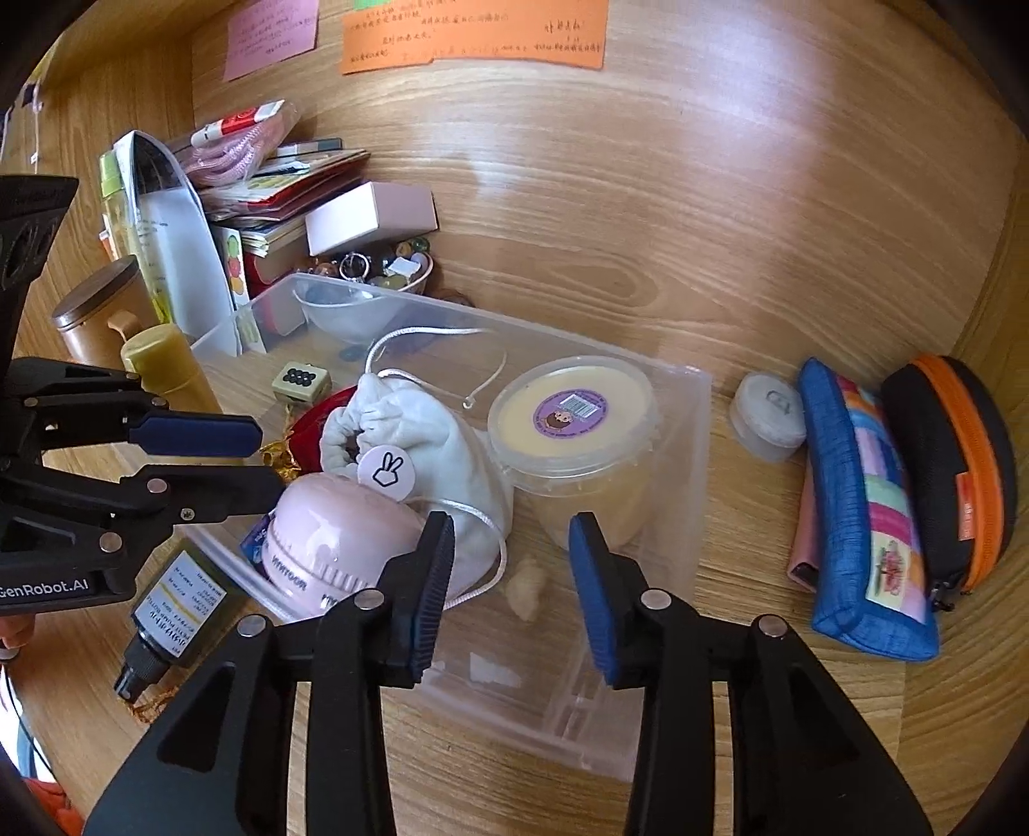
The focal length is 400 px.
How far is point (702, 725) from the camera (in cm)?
4.3
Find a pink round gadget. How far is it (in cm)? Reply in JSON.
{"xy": [334, 532], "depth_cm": 10.4}
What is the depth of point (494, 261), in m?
0.287
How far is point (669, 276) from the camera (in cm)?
24.4
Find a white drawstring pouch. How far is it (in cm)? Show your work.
Pixel: (387, 410)
Edge pixels: (354, 396), (505, 564)
Apparent size = sqrt((505 - 354)**2 + (564 - 396)**2) = 226 px
True size ~ 10.0 cm
Distance from the camera = focal length * true size / apparent size = 400 * 10.0 / 226 = 17.7 cm
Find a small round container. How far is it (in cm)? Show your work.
Pixel: (573, 427)
Edge pixels: (494, 452), (651, 452)
Apparent size = 651 - 494 = 157 px
True size ~ 5.7 cm
Distance from the camera = focal length * true size / apparent size = 400 * 5.7 / 157 = 14.5 cm
